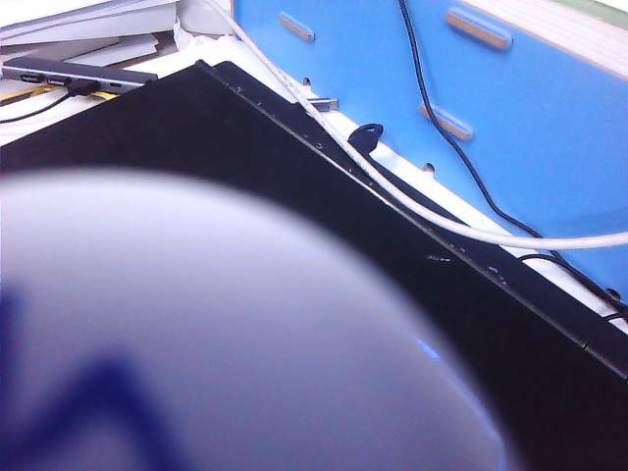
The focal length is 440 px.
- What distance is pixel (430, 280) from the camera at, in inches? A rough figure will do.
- 9 inches.
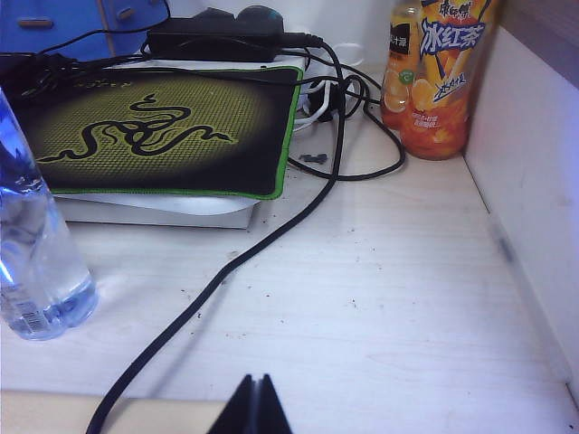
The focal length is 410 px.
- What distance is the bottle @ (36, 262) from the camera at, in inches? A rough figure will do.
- 9 inches.
